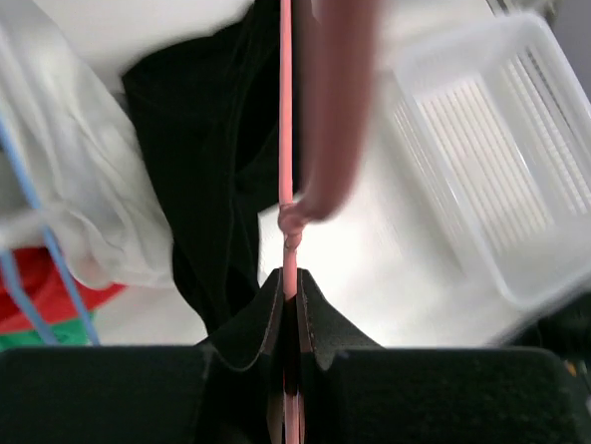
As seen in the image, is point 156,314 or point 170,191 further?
point 156,314

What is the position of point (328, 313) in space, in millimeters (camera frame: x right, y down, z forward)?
(8, 23, 97)

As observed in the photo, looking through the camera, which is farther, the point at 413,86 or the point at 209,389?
the point at 413,86

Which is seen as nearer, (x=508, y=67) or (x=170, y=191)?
(x=170, y=191)

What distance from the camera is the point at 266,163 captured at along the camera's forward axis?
1.620ft

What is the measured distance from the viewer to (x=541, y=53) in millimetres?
550

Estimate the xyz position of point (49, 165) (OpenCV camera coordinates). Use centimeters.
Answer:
(-19.8, -4.6, 31.3)

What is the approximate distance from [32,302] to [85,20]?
38.4cm

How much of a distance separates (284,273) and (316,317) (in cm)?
3.5

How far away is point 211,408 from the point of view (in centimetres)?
3.9

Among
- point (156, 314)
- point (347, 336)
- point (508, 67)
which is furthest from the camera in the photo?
point (508, 67)

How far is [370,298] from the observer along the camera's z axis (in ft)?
1.712

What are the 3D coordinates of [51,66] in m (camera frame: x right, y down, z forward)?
(-0.191, -0.122, 0.306)

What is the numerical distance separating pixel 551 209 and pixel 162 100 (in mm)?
593

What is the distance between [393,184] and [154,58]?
1.184 ft

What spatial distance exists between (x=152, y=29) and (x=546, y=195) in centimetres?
62.7

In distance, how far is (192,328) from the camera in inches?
18.18

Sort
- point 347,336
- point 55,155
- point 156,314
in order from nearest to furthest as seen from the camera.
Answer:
1. point 347,336
2. point 55,155
3. point 156,314

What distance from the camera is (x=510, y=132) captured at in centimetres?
61.9

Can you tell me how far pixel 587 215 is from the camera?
573 mm

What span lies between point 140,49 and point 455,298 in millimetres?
546

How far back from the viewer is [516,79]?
0.588 metres

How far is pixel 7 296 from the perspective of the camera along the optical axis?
0.270m
